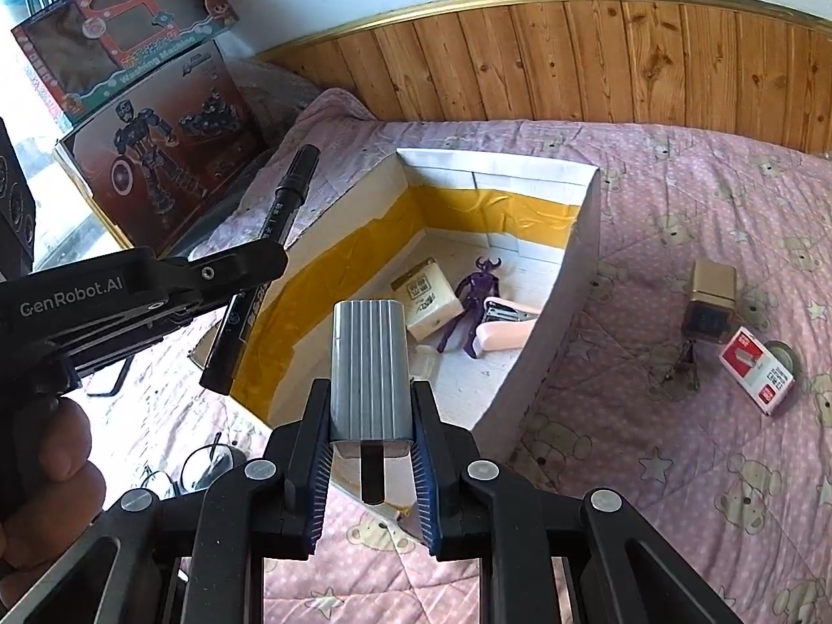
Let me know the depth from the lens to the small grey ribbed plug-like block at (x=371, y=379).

10.6 cm.

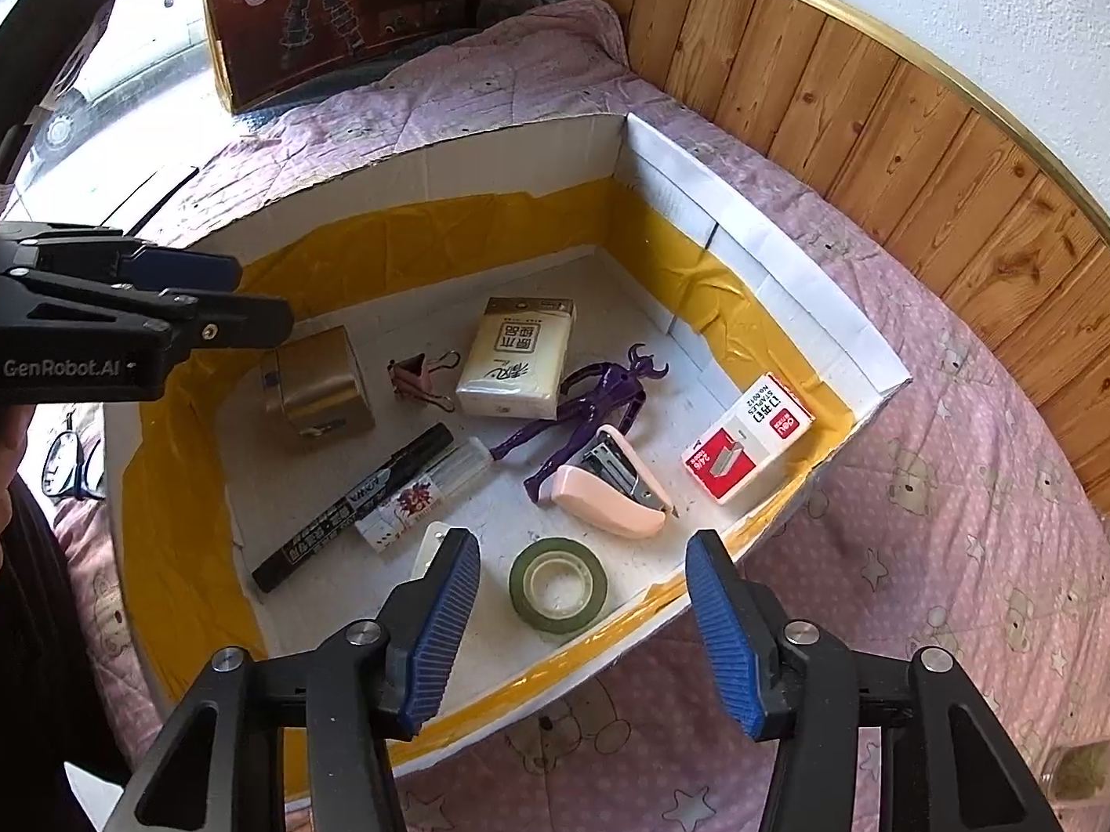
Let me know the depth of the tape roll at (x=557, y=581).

23.1 cm.

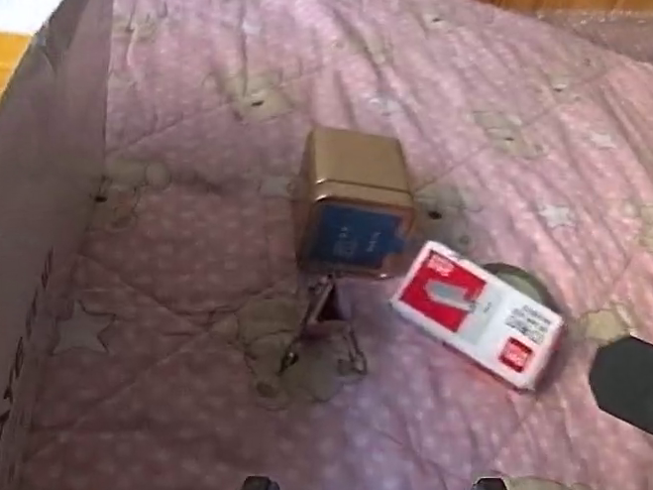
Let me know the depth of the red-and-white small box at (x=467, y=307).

26.0 cm.

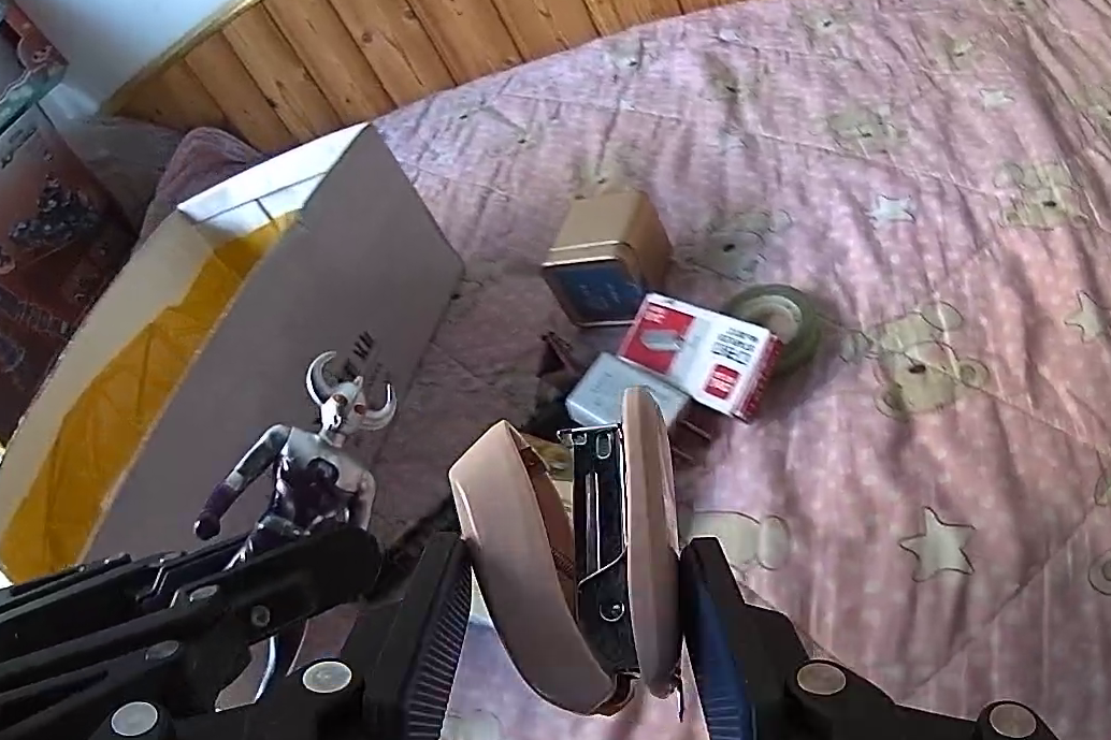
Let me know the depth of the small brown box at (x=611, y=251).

30.1 cm.

